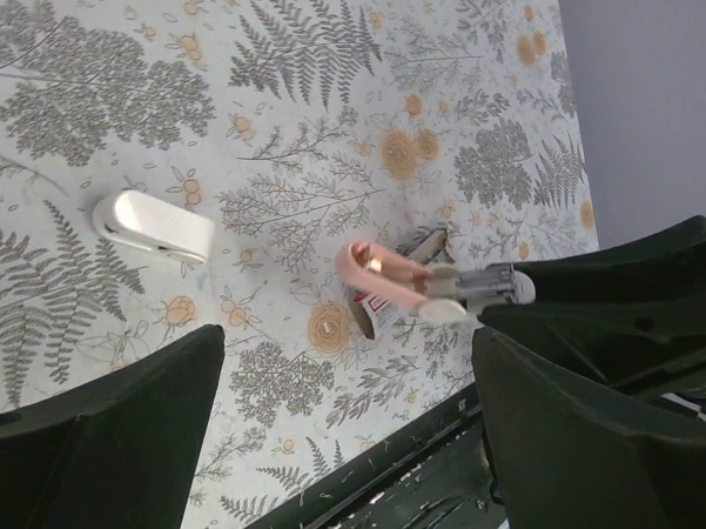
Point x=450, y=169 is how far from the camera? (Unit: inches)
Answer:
About 18.2 inches
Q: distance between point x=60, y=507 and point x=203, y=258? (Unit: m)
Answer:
About 0.215 metres
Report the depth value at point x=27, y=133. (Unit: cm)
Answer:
About 24.6 centimetres
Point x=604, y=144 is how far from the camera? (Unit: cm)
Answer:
About 67.1 centimetres
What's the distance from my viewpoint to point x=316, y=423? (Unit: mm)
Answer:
About 345 millimetres
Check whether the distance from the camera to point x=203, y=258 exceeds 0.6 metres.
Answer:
No
